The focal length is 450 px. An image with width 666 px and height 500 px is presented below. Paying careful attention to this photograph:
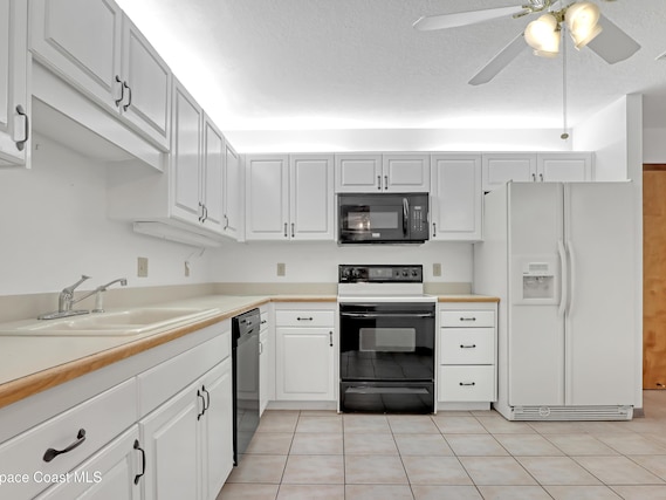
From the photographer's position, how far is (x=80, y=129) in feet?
5.23

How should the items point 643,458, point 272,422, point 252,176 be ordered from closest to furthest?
1. point 643,458
2. point 272,422
3. point 252,176

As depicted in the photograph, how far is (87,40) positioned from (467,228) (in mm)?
3199

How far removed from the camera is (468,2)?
2324 millimetres

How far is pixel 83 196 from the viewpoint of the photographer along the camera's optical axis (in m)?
2.09

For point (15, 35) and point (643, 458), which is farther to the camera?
point (643, 458)

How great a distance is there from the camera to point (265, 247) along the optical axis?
165 inches

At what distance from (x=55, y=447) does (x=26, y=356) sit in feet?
0.83

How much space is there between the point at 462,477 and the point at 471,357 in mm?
1257

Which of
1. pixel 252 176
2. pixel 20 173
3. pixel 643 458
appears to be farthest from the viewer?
pixel 252 176

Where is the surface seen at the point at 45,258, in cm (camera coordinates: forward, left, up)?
(180, 117, -3)

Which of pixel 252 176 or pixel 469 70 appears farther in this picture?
pixel 252 176

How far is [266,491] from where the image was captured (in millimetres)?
2226

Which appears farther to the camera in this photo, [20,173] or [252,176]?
[252,176]

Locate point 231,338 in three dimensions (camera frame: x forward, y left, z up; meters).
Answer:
(2.29, 0.52, -0.45)

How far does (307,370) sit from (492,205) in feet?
6.55

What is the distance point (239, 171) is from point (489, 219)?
214cm

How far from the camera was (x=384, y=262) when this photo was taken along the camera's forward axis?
419 centimetres

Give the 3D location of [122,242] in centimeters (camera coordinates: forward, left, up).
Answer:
(245, 116, 4)

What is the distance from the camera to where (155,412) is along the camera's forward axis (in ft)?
4.43

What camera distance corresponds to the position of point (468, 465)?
257 centimetres

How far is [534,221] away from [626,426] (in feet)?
5.13

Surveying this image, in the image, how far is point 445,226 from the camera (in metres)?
3.95
